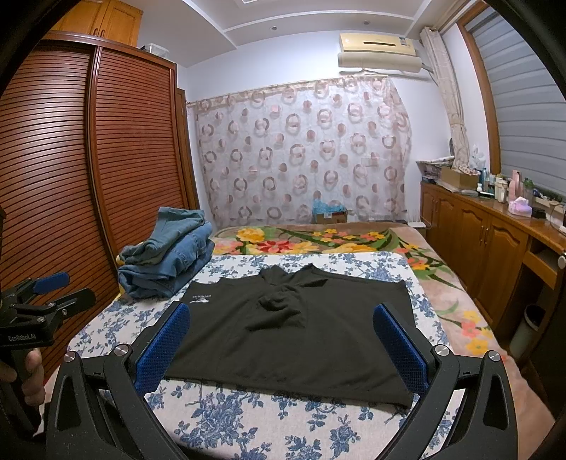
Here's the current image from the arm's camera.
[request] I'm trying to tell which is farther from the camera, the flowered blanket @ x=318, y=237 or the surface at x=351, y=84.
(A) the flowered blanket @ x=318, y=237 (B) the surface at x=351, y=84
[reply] B
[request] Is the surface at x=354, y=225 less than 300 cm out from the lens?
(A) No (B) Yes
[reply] B
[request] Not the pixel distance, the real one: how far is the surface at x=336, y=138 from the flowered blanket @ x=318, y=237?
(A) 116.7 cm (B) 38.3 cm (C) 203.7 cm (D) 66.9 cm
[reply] A
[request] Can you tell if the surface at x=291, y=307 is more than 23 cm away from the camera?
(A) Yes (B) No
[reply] A
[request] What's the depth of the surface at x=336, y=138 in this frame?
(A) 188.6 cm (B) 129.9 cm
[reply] A
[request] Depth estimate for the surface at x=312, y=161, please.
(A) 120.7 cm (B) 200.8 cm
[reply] B
